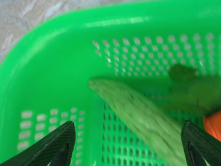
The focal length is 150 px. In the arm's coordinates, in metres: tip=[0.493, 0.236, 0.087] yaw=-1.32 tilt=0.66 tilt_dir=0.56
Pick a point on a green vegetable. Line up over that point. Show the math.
Green vegetable: pixel (142, 114)
Spot straight below the gripper: (137, 121)
Gap right in the image ≈ 0.005 m
Gap up in the image ≈ 0.006 m
Image right, in the arm's axes = (cos(yaw), sin(yaw)) = (cos(-1.32), sin(-1.32)) = (0.248, -0.969)
Image up, in the arm's axes = (-sin(yaw), cos(yaw)) = (0.969, 0.248)
Move = gap right * image right + gap up * image up = 0.005 * (0.248, -0.969) + 0.006 * (0.969, 0.248) = (0.007, -0.003) m
Goal = tip + move = (0.493, 0.236) + (0.007, -0.003) = (0.500, 0.233) m
Distance to move = sqrt(0.007^2 + (-0.003)^2) = 0.008 m
Lined up before the move (within 0.02 m)? 0.008 < 0.02, so yes
